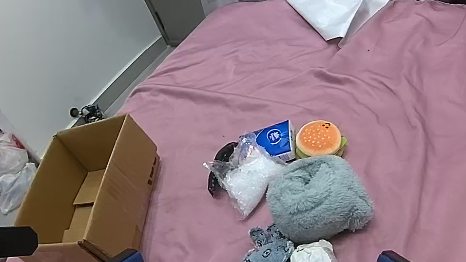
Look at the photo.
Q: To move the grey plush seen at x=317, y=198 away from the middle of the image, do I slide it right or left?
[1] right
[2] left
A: 1
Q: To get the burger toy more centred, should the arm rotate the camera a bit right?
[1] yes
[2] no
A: 1
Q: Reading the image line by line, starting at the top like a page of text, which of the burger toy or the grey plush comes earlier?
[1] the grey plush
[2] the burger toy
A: 2
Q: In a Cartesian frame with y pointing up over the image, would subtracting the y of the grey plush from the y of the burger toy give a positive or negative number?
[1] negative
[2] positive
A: 2
